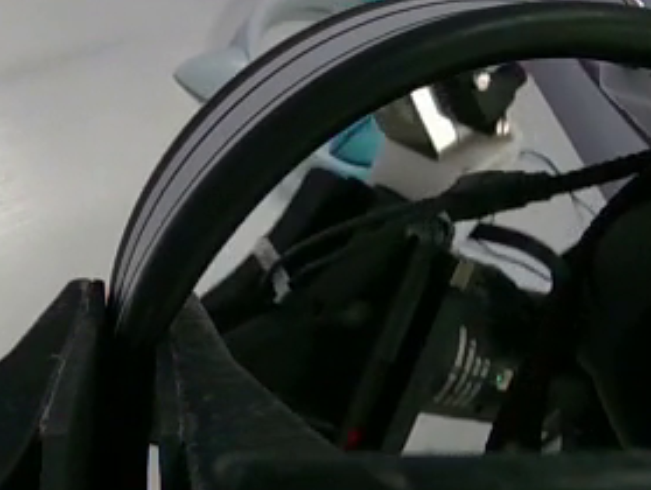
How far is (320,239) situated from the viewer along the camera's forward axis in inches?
13.20

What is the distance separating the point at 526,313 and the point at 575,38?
0.249m

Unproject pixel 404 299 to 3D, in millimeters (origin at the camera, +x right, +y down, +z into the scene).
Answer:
(25, 18, 309)

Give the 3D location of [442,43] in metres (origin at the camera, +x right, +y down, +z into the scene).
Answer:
(0.014, -0.024, 0.113)

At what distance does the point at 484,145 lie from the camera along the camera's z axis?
335 millimetres

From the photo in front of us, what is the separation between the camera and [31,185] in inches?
18.83

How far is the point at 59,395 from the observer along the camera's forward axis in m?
0.092

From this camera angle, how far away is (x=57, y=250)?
0.476 meters

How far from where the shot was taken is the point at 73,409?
0.294ft

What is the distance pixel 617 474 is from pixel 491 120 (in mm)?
303

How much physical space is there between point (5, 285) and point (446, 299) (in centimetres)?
24.5

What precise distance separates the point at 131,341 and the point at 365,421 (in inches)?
8.33

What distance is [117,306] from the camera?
12.1 cm

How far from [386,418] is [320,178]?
93 mm

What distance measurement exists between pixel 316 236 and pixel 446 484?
11.92 inches

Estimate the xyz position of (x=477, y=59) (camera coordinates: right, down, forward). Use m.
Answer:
(0.018, -0.023, 0.115)

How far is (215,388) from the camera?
0.097 metres

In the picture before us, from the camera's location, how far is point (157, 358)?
0.354 ft
